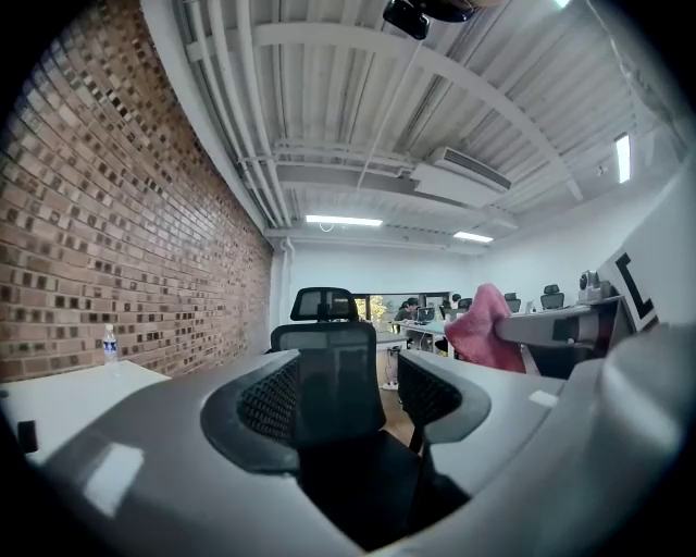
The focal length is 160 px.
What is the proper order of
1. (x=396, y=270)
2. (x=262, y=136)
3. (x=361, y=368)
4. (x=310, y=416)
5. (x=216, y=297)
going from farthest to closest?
(x=396, y=270) > (x=216, y=297) > (x=262, y=136) > (x=361, y=368) > (x=310, y=416)

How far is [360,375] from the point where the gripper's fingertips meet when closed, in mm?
709

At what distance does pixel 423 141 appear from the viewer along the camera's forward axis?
152.5cm

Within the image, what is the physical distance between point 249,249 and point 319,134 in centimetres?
181.8

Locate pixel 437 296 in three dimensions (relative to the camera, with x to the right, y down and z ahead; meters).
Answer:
(2.487, 0.662, 4.259)

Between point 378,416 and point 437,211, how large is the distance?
347.2 cm

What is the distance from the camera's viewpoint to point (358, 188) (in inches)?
77.27

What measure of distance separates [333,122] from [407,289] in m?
3.626

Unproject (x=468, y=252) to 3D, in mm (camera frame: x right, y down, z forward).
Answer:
(3241, -545, 3887)

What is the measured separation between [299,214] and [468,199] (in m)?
3.066

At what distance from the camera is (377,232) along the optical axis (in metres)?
3.343

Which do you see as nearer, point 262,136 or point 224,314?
point 262,136

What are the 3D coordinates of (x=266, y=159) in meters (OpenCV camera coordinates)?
(-0.785, -1.088, 1.291)

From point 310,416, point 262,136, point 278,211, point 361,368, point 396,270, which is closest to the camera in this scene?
point 310,416

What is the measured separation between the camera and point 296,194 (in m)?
2.560

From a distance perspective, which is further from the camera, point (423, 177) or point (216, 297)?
point (423, 177)

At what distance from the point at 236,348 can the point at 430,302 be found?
4.410 meters

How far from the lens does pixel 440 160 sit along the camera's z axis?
1.457 meters

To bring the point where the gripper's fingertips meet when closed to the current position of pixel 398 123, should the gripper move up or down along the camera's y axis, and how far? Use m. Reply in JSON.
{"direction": "up", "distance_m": 1.630}

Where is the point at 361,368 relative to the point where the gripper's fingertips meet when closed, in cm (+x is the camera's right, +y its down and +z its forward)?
(5.1, 39.3, 59.2)

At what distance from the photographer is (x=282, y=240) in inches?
120.96

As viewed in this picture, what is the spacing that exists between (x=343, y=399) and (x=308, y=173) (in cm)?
235.7

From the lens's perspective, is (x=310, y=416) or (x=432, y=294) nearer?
(x=310, y=416)

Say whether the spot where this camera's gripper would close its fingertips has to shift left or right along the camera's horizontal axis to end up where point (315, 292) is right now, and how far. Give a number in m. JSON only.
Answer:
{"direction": "left", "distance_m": 0.176}

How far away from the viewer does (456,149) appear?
1.549 metres

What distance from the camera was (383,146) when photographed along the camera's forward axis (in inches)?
65.18

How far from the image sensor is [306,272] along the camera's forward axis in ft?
11.443
